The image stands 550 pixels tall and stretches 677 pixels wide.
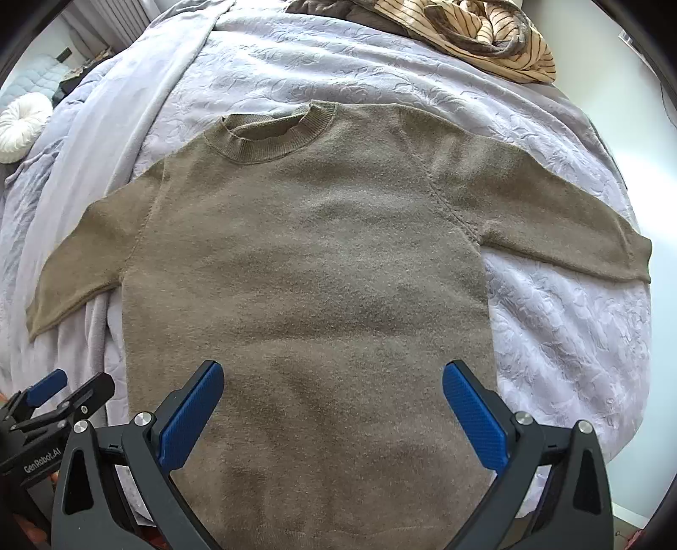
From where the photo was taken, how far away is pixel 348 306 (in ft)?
0.781

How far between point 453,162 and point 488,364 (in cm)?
22.9

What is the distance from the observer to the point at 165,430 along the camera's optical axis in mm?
65

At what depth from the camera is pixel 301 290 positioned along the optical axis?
246mm

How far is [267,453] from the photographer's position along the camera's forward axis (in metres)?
0.200

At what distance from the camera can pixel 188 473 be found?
0.644ft

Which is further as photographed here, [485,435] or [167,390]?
[167,390]

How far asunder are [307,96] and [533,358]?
43.9 centimetres

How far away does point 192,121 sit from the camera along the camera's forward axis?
0.315m

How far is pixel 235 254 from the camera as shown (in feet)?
0.859

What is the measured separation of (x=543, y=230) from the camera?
236mm

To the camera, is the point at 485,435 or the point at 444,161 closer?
the point at 485,435

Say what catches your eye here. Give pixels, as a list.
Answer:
- striped tan garment (478, 30)
- round white cushion (21, 123)

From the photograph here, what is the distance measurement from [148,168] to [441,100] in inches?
17.76

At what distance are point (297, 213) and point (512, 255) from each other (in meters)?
0.249

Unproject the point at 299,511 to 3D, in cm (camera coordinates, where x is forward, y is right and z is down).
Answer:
(18.0, -3.1, 21.4)

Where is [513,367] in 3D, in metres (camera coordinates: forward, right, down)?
(0.212, 0.187, 0.082)

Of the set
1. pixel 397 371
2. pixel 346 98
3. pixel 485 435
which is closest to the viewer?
pixel 485 435
